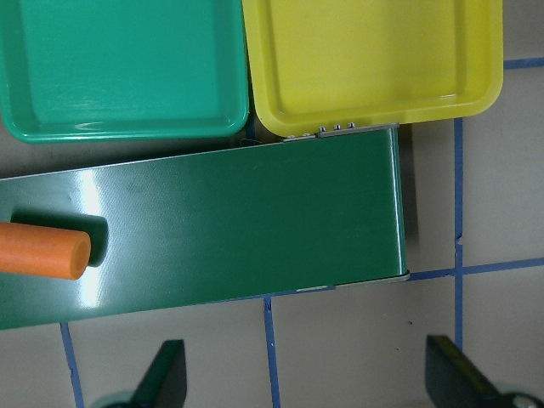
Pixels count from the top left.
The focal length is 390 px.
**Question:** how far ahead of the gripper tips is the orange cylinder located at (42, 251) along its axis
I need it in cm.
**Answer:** 19.4 centimeters along the approach axis.

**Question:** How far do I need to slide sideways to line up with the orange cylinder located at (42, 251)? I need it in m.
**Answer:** Roughly 0.221 meters left.

